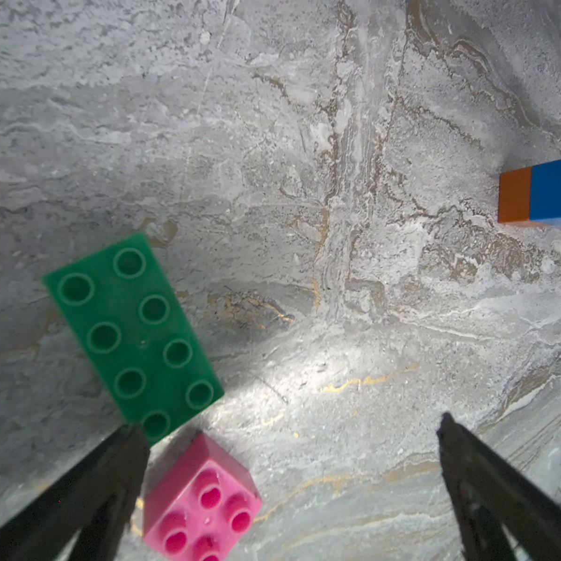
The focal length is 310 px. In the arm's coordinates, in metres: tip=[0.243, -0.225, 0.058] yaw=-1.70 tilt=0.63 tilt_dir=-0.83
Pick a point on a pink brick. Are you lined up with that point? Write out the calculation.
Pink brick: pixel (201, 499)
Going straight down, the gripper lands at: (246, 387)
Offset right in the image ≈ -0.023 m
Offset up in the image ≈ -0.028 m
Image right, in the arm's axes = (cos(yaw), sin(yaw)) = (cos(-1.70), sin(-1.70)) = (-0.129, -0.992)
Image up, in the arm's axes = (-sin(yaw), cos(yaw)) = (0.992, -0.129)
Move = offset right * image right + offset up * image up = -0.023 * (-0.129, -0.992) + (-0.028) * (0.992, -0.129) = (-0.025, 0.026) m
New position = tip + move = (0.243, -0.225) + (-0.025, 0.026) = (0.218, -0.199) m
Length of the move = sqrt((-0.025)^2 + 0.026^2) = 0.036 m
Lined up (within 0.02 m)? 0.036 >= 0.02, so no
